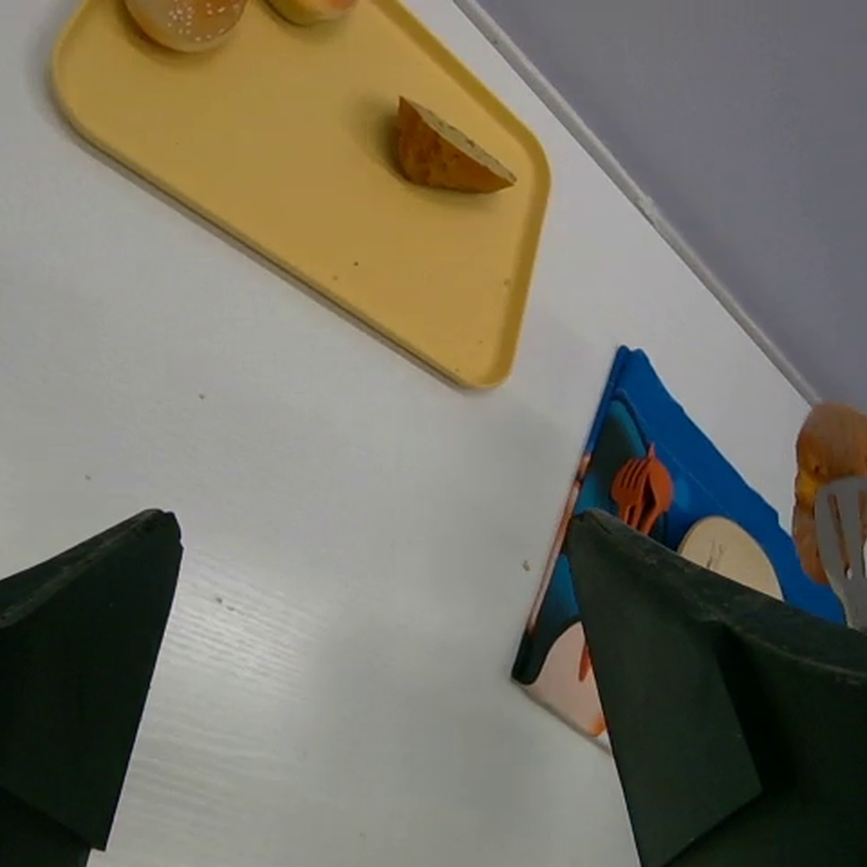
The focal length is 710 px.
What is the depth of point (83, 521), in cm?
29.6
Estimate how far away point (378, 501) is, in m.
0.393
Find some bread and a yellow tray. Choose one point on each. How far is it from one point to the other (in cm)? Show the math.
Bread: pixel (438, 154), depth ≈ 42.3 cm
Yellow tray: pixel (264, 130), depth ≈ 38.6 cm
Offset in the image plane ≈ 9.7 cm
Depth offset = 42.3 - 38.6 = 3.7 cm
Distance = √(offset in the image plane² + depth offset²) = √(9.7² + 3.7²) = 10.4 cm
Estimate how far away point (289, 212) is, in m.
0.387
